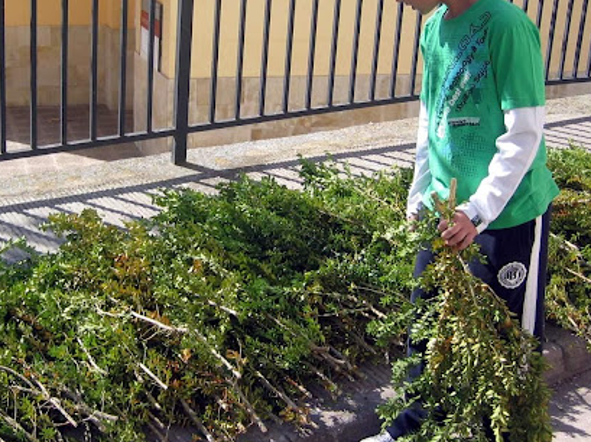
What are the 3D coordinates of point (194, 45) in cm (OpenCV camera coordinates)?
(-147, -255, 1427)

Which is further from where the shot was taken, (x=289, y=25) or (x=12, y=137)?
(x=12, y=137)

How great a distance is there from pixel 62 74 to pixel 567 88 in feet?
45.5

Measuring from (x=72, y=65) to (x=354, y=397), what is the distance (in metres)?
15.2

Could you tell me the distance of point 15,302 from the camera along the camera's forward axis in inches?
136

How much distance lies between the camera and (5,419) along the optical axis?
9.76 ft

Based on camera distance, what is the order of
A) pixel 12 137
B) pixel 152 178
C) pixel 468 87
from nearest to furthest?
pixel 468 87 < pixel 152 178 < pixel 12 137

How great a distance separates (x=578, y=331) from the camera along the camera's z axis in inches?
157

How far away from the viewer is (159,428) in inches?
126

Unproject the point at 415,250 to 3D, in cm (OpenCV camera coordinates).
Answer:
(40, 10, 335)

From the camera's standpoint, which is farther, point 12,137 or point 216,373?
point 12,137

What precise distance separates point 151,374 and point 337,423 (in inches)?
26.0

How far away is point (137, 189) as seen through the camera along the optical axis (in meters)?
5.20

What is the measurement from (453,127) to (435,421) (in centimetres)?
94

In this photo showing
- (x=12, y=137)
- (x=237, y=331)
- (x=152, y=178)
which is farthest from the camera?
(x=12, y=137)

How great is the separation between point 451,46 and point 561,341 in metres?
1.58

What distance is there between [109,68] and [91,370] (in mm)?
15302

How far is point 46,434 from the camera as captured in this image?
2953 mm

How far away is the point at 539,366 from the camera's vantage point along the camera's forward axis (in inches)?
115

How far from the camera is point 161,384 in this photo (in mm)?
3121

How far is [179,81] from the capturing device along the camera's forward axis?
18.0 ft

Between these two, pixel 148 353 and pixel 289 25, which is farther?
pixel 289 25

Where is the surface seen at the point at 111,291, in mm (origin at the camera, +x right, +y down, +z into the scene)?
(-661, 253, 3556)
